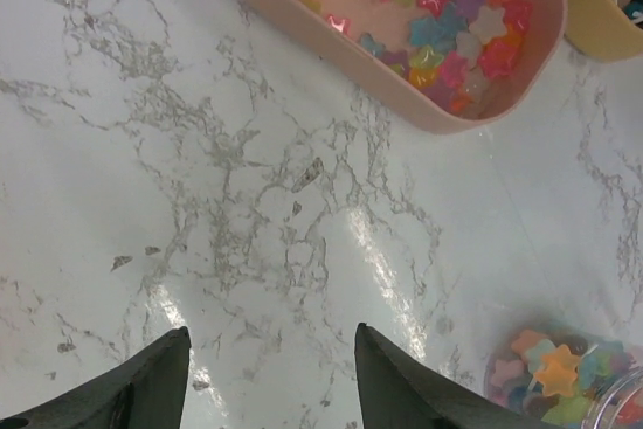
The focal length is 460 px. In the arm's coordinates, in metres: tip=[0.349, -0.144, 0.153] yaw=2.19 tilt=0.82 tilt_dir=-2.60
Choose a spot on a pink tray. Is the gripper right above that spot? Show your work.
Pink tray: pixel (381, 18)
Where the gripper would land: (253, 296)
Error right in the picture ≈ 0.077 m
Error up in the picture ≈ 0.168 m
Picture right, in the arm's axes = (cos(yaw), sin(yaw)) = (cos(2.19), sin(2.19)) = (-0.580, 0.814)
Picture up, in the arm's axes = (-sin(yaw), cos(yaw)) = (-0.814, -0.580)
Move = error right × picture right + error up × picture up = 0.077 × (-0.580, 0.814) + 0.168 × (-0.814, -0.580) = (-0.181, -0.035) m
New position = tip + move = (0.349, -0.144) + (-0.181, -0.035) = (0.168, -0.179) m
Distance to move = √((-0.181)² + (-0.035)²) = 0.184 m
Lined up (within 0.02 m)? 0.184 ≥ 0.02, so no
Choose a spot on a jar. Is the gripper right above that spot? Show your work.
Jar: pixel (558, 374)
Where the gripper would land: (253, 296)
Error right in the picture ≈ 0.178 m
Error up in the picture ≈ -0.045 m
Picture right, in the arm's axes = (cos(yaw), sin(yaw)) = (cos(2.19), sin(2.19)) = (-0.580, 0.814)
Picture up, in the arm's axes = (-sin(yaw), cos(yaw)) = (-0.814, -0.580)
Move = error right × picture right + error up × picture up = 0.178 × (-0.580, 0.814) + (-0.045) × (-0.814, -0.580) = (-0.067, 0.171) m
New position = tip + move = (0.349, -0.144) + (-0.067, 0.171) = (0.282, 0.027) m
Distance to move = √((-0.067)² + 0.171²) = 0.184 m
Lined up (within 0.02 m)? 0.184 ≥ 0.02, so no
